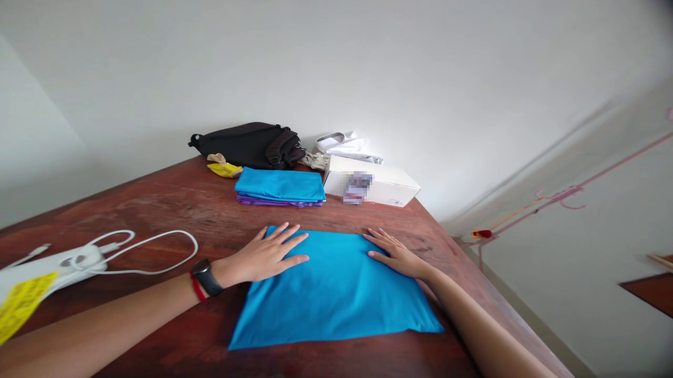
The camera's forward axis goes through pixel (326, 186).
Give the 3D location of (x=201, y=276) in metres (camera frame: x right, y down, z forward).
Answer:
(-0.176, 0.168, 0.229)

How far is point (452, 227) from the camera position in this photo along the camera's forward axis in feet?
4.995

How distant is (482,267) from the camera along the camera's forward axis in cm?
129.3

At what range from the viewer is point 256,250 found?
0.303 m

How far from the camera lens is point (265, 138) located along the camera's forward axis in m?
0.715

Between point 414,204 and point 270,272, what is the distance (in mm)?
648

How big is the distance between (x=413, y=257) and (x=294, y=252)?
0.262 metres

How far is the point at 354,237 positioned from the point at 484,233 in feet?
4.573

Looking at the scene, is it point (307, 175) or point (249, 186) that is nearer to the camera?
point (249, 186)

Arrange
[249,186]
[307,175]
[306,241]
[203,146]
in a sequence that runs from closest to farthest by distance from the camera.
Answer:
[306,241] → [249,186] → [307,175] → [203,146]

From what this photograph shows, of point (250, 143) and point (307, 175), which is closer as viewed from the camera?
point (307, 175)

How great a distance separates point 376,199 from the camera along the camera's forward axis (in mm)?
603

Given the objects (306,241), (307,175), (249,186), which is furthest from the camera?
(307,175)

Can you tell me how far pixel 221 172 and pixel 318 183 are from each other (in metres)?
0.349

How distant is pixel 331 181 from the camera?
583mm

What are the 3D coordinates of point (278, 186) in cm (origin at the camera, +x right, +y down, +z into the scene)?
(-13.8, -0.2, 47.0)

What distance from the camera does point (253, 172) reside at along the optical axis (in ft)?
1.569

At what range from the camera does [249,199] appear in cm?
43.7

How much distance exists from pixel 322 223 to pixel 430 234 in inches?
14.49

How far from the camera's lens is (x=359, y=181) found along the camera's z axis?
547mm

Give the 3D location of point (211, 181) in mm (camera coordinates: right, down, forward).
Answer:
(-389, -25, 549)

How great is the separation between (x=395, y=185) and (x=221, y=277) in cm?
54.6

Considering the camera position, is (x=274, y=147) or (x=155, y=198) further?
(x=274, y=147)
